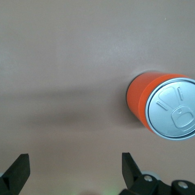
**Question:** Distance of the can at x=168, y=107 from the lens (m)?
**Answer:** About 0.420 metres

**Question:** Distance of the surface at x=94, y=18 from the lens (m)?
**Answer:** About 0.562 metres

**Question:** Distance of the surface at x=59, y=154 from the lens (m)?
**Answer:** About 0.659 metres

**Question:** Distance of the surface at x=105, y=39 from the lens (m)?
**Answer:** About 0.575 metres

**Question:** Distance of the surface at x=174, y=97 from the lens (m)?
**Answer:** About 0.415 metres

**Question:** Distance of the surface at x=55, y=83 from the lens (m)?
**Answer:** About 0.603 metres

